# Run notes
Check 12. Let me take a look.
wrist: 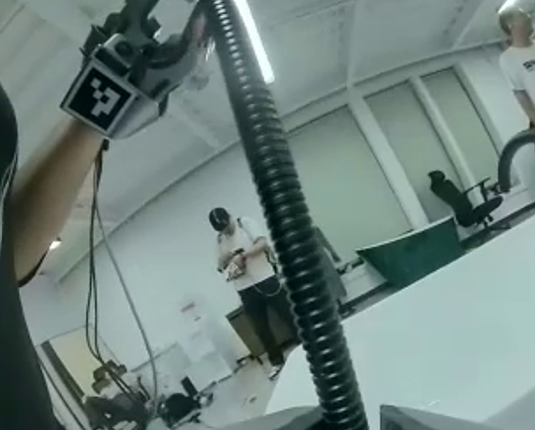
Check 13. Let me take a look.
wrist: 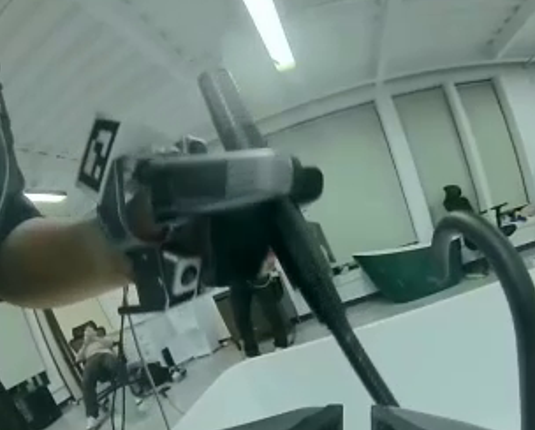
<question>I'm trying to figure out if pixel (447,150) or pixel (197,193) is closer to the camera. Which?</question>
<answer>pixel (197,193)</answer>
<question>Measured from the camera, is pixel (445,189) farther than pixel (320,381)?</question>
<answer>yes</answer>
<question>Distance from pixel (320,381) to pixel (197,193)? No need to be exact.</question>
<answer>82 cm</answer>
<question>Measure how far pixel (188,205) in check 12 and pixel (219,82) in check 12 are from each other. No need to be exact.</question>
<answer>175 cm</answer>
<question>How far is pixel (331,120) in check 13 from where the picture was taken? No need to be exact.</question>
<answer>362 cm</answer>
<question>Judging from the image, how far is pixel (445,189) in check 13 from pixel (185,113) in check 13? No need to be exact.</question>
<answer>338 cm</answer>
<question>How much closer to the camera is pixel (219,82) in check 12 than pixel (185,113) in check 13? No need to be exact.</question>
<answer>50 cm</answer>
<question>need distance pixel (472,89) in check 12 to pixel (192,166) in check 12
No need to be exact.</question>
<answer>427 cm</answer>
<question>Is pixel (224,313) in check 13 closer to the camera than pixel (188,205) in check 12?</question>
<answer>yes</answer>
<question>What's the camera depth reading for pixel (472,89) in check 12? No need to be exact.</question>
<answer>325 cm</answer>
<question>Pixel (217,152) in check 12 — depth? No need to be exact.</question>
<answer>388 cm</answer>
